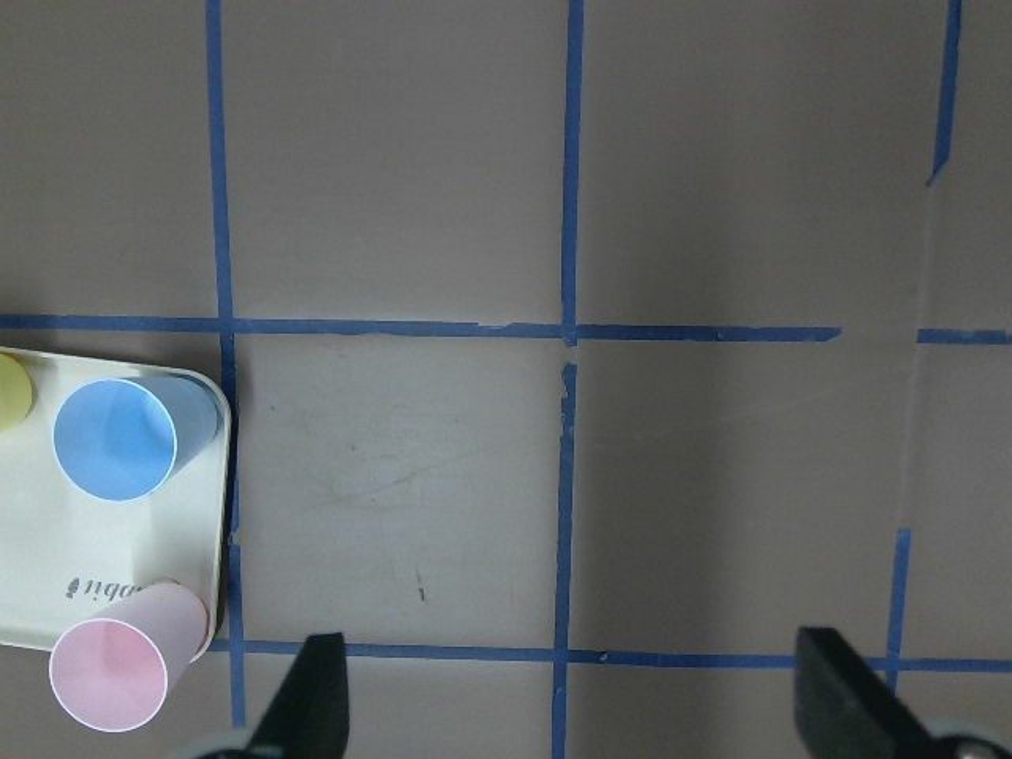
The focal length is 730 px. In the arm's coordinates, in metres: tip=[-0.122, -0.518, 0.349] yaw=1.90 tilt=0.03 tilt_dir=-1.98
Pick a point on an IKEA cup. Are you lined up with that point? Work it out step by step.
IKEA cup: pixel (124, 434)
Going straight down, the gripper lands at: (543, 417)
Error right in the picture ≈ -0.283 m
Error up in the picture ≈ -0.004 m
Picture right, in the arm's axes = (cos(yaw), sin(yaw)) = (cos(1.90), sin(1.90)) = (-0.323, 0.946)
Picture up, in the arm's axes = (-sin(yaw), cos(yaw)) = (-0.946, -0.323)
Move = error right · picture right + error up · picture up = -0.283 · (-0.323, 0.946) + (-0.004) · (-0.946, -0.323) = (0.095, -0.266) m
New position = tip + move = (-0.122, -0.518) + (0.095, -0.266) = (-0.027, -0.784) m
Distance to move = √(0.095² + (-0.266)²) = 0.282 m
Lined up (within 0.02 m)? 0.282 ≥ 0.02, so no
